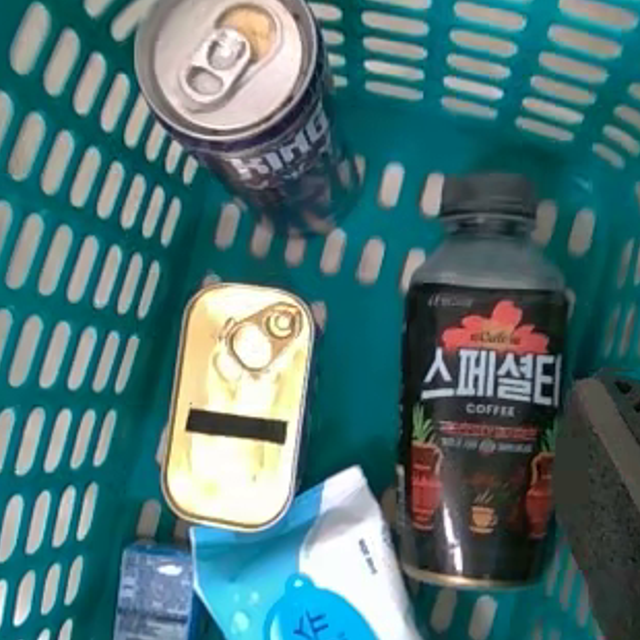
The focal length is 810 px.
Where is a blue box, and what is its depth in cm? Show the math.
Location: (153, 634)
Edges: (115, 626), (193, 635)
Size in the image = sqrt((193 - 115)^2 + (635 - 626)^2) = 79 px
True size: about 3.5 cm
Distance = focal length * true size / size in the image = 810 * 3.5 / 79 = 35.9 cm
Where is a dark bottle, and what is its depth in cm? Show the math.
Location: (490, 403)
Edges: (466, 586), (496, 174)
Size in the image = sqrt((496 - 466)^2 + (586 - 174)^2) = 413 px
True size: about 16.1 cm
Distance = focal length * true size / size in the image = 810 * 16.1 / 413 = 31.6 cm
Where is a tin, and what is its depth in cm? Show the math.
Location: (244, 407)
Edges: (221, 526), (251, 285)
Size in the image = sqrt((251 - 221)^2 + (526 - 285)^2) = 243 px
True size: about 10.0 cm
Distance = focal length * true size / size in the image = 810 * 10.0 / 243 = 33.3 cm
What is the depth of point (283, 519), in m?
0.348
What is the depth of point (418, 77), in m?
0.337
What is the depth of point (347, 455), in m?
0.374
